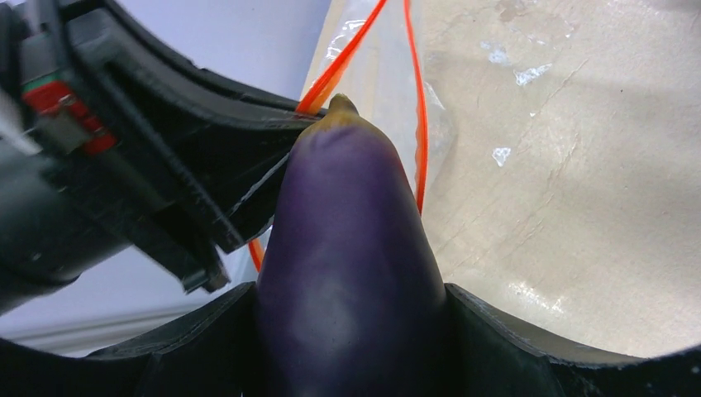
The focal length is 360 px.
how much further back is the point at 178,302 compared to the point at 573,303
36.2 cm
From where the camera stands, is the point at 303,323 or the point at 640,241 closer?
The point at 303,323
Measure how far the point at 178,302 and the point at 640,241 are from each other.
66.4 cm
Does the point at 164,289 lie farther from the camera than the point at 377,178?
Yes
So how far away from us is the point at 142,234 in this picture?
11.4 cm
